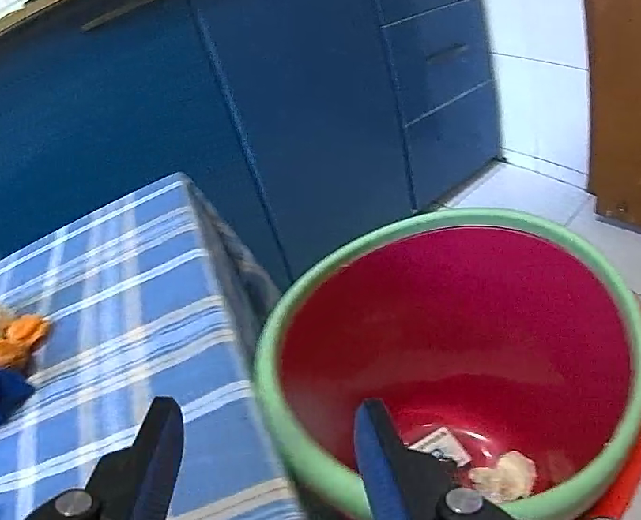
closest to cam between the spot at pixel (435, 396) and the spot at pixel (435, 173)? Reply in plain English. Of the spot at pixel (435, 396) and the spot at pixel (435, 173), nearest the camera position is the spot at pixel (435, 396).
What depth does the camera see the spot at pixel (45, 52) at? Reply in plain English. In camera coordinates, the spot at pixel (45, 52) has a depth of 57.4 centimetres.
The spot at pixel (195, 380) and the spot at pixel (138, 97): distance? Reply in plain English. The distance of the spot at pixel (195, 380) from the spot at pixel (138, 97) is about 57.6 centimetres.
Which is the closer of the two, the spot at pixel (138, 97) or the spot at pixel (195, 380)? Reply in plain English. In the comparison between the spot at pixel (138, 97) and the spot at pixel (195, 380), the closer to the camera is the spot at pixel (195, 380).
